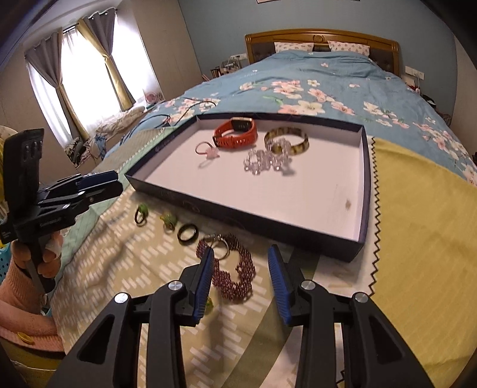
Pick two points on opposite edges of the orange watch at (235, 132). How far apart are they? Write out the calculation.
True span ≈ 6.6 cm
Edge pixels: (212, 137), (256, 128)
Span in the image = √((256 − 212)² + (137 − 128)²) = 45 px
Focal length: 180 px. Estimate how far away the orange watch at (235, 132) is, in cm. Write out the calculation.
Distance = focal length × true span / span in the image = 180 × 6.6 / 45 = 26.4 cm
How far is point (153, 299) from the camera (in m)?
0.066
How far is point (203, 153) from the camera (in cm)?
26.7
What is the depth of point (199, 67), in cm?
224.0
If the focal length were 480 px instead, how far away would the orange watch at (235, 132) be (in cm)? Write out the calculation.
Distance = focal length × true span / span in the image = 480 × 6.6 / 45 = 70.4 cm
